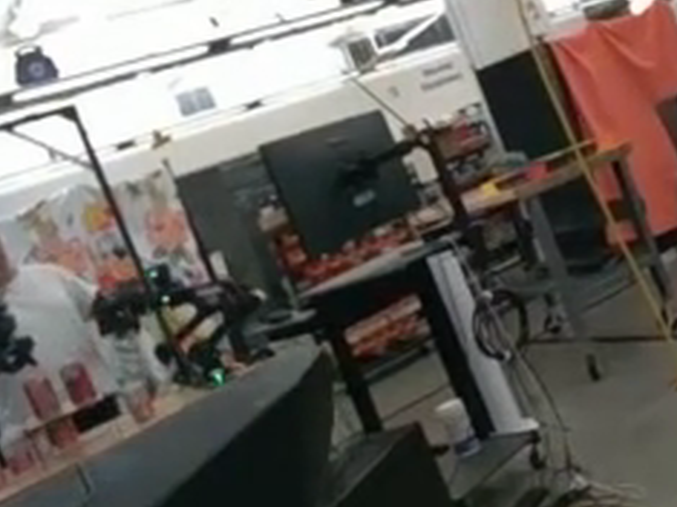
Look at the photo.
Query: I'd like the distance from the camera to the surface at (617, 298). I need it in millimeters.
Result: Approximately 5128 mm
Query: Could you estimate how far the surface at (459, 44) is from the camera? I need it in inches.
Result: Approximately 200.8 in
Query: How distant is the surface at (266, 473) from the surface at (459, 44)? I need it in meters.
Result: Approximately 5.190 m
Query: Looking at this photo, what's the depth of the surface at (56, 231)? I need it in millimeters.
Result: Approximately 3685 mm
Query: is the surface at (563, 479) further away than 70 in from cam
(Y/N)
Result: Y
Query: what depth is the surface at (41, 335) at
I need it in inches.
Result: Approximately 131.5 in
